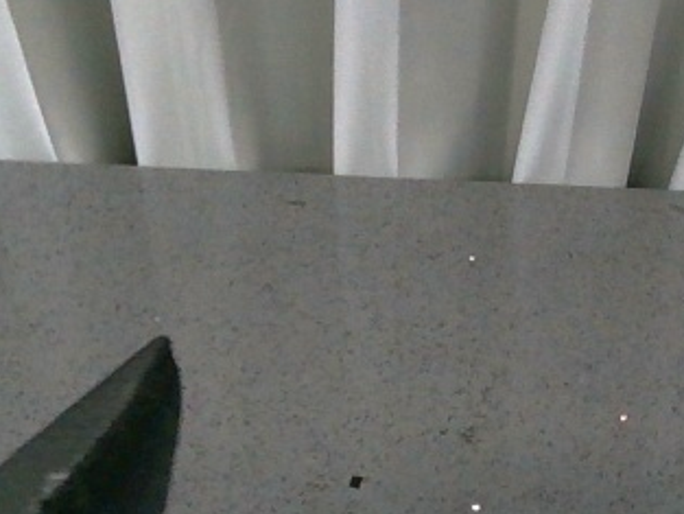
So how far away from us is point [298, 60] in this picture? 25.4 inches
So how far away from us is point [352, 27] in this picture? 22.8 inches
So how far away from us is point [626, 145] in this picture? 24.4 inches
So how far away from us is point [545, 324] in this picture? 20.5 inches
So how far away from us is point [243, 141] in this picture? 26.3 inches
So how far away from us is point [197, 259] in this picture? 23.1 inches
